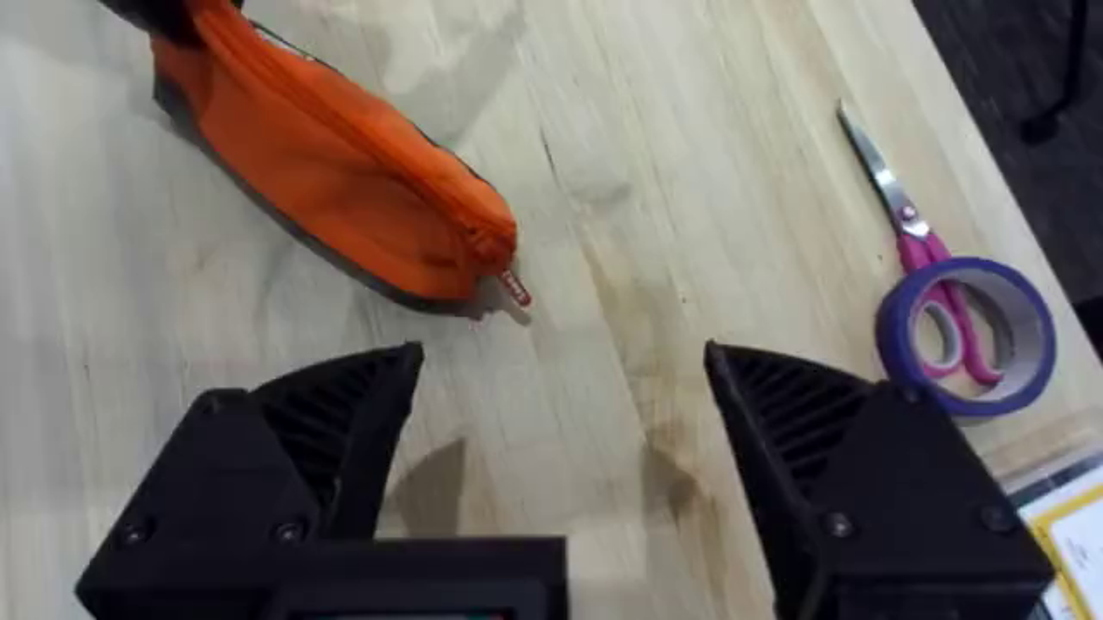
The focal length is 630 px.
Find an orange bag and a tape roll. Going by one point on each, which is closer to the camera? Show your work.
Orange bag: pixel (323, 148), depth ≈ 30.1 cm
Tape roll: pixel (1017, 312), depth ≈ 39.1 cm
Compare the depths: 30.1 < 39.1
Answer: orange bag
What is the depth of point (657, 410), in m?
0.37
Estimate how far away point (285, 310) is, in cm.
35.3
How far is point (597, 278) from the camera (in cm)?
38.5
